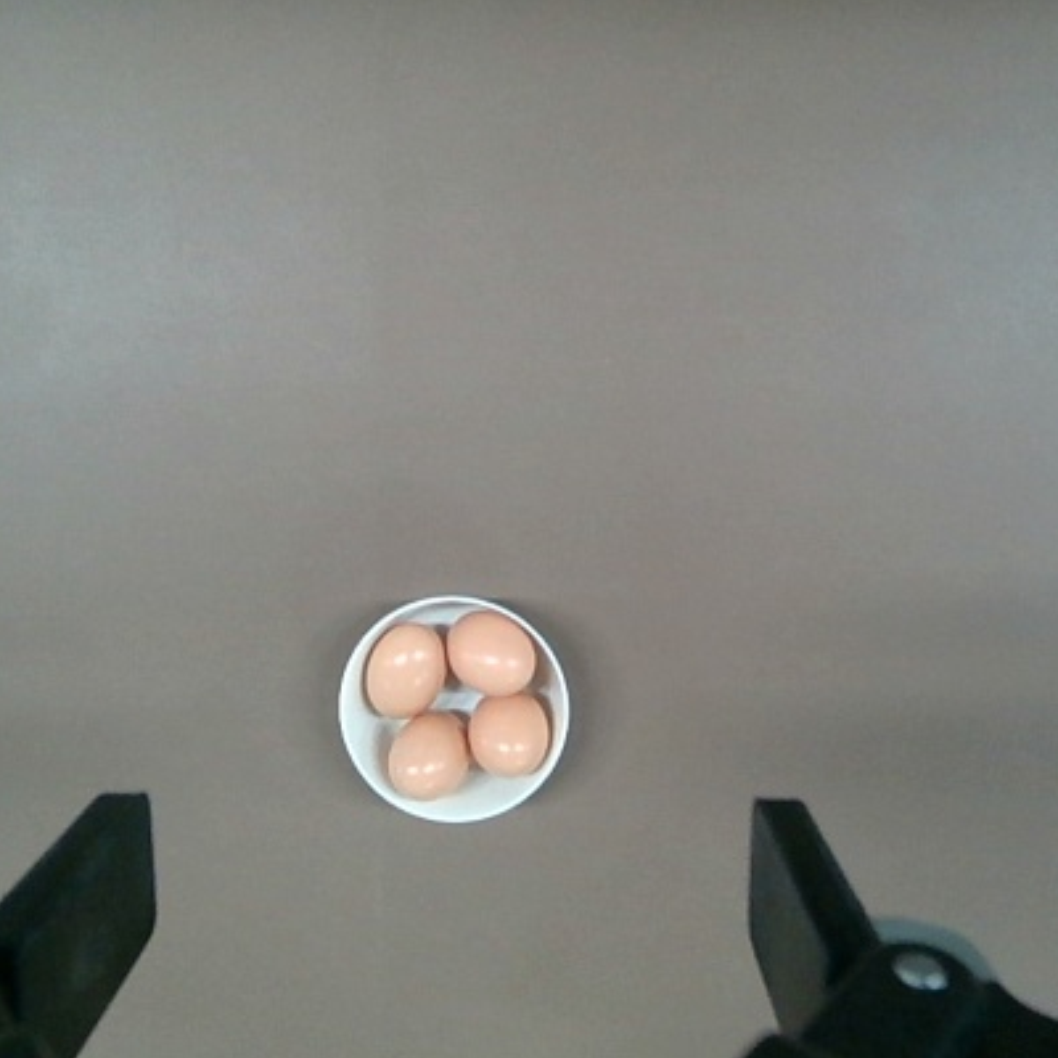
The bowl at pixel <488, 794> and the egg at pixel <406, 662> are 8.4 centimeters apart.
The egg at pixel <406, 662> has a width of 4.1 centimeters.
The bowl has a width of 12.0 centimeters.
